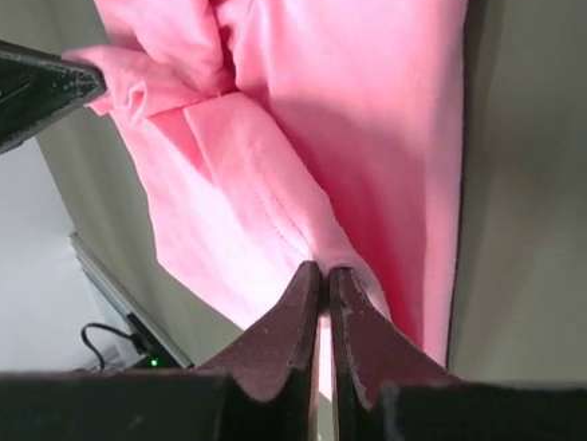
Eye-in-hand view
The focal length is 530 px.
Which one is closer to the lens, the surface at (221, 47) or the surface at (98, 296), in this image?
Comparing the surface at (221, 47) with the surface at (98, 296), the nearer to the camera is the surface at (221, 47).

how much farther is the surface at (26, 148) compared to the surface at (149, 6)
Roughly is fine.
The depth gap between the surface at (149, 6) and the farther surface at (26, 148) is 54 cm.

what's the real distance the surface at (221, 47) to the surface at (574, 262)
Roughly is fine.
The surface at (574, 262) lies at a distance from the surface at (221, 47) of about 16 cm.

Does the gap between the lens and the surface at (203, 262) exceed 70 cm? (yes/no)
no

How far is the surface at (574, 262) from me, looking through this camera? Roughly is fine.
The range from the camera to the surface at (574, 262) is 14 cm.

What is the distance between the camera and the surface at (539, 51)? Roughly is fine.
The scene depth at the surface at (539, 51) is 12 cm.

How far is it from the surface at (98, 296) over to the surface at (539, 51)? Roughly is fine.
A straight line from the surface at (98, 296) to the surface at (539, 51) would be 89 cm long.

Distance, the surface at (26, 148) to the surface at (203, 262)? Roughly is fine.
distance from the surface at (26, 148) to the surface at (203, 262) is roughly 58 cm

